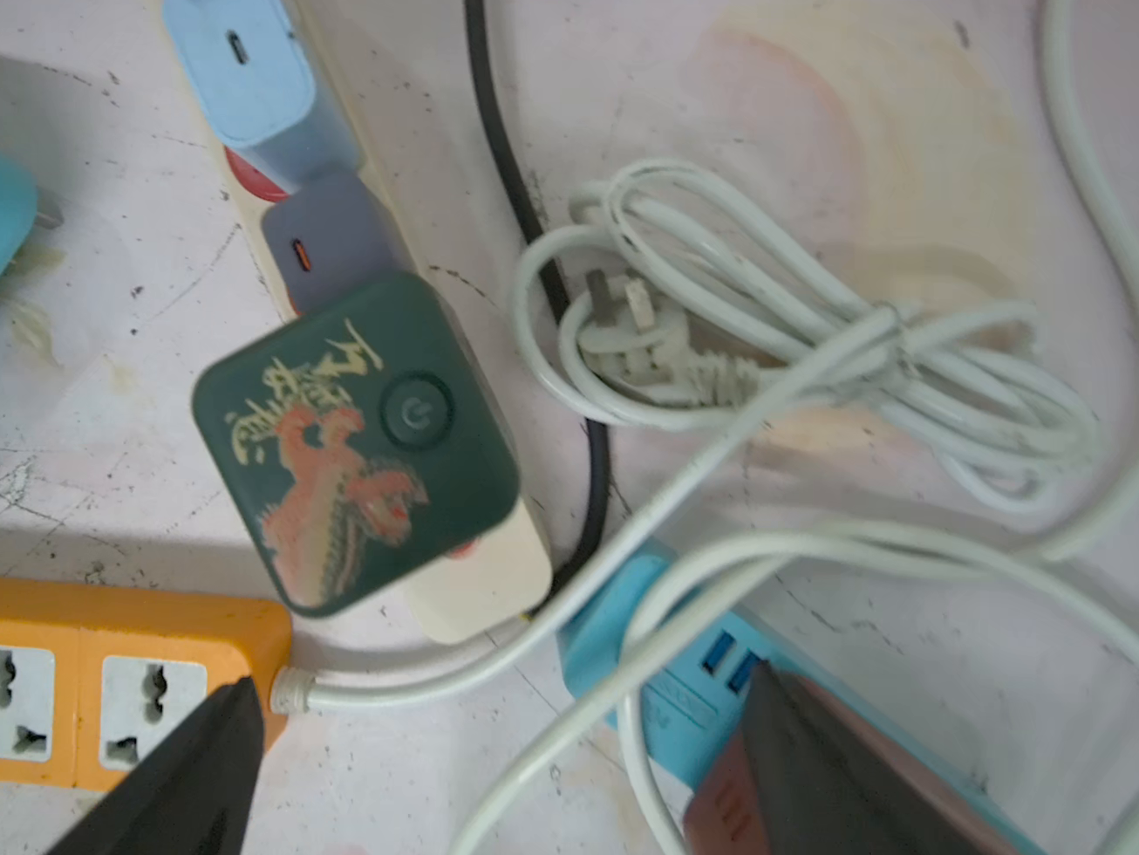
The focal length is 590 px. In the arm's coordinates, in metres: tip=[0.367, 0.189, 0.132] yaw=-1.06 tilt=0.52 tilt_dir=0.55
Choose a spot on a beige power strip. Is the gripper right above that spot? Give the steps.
Beige power strip: pixel (480, 586)
Going straight down, the gripper lands at: (506, 568)
Gap right in the picture ≈ -0.008 m
Gap up in the picture ≈ -0.006 m
Picture right, in the arm's axes = (cos(yaw), sin(yaw)) = (cos(-1.06), sin(-1.06)) = (0.489, -0.872)
Picture up, in the arm's axes = (-sin(yaw), cos(yaw)) = (0.872, 0.489)
Move = gap right · picture right + gap up · picture up = -0.008 · (0.489, -0.872) + (-0.006) · (0.872, 0.489) = (-0.009, 0.004) m
New position = tip + move = (0.367, 0.189) + (-0.009, 0.004) = (0.358, 0.193) m
Distance to move = √((-0.009)² + 0.004²) = 0.010 m
Lined up (within 0.02 m)? 0.010 < 0.02, so yes
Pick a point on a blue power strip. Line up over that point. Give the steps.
Blue power strip: pixel (694, 695)
Going straight down, the gripper lands at: (506, 568)
Gap right in the picture ≈ 0.057 m
Gap up in the picture ≈ -0.034 m
Picture right, in the arm's axes = (cos(yaw), sin(yaw)) = (cos(-1.06), sin(-1.06)) = (0.489, -0.872)
Picture up, in the arm's axes = (-sin(yaw), cos(yaw)) = (0.872, 0.489)
Move = gap right · picture right + gap up · picture up = 0.057 · (0.489, -0.872) + (-0.034) · (0.872, 0.489) = (-0.002, -0.066) m
New position = tip + move = (0.367, 0.189) + (-0.002, -0.066) = (0.365, 0.123) m
Distance to move = √((-0.002)² + (-0.066)²) = 0.066 m
Already lined up (within 0.02 m)? 0.066 ≥ 0.02, so no
